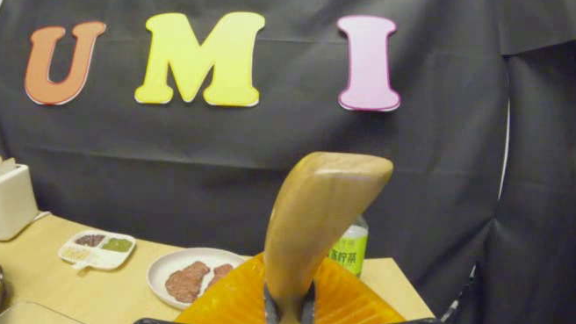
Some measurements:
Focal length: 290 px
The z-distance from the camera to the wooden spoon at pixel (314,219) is 85 mm.
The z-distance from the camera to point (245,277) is 116 mm.
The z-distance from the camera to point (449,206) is 703 mm.
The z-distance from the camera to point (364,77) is 686 mm.
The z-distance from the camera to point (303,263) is 93 mm.
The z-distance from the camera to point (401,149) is 701 mm.
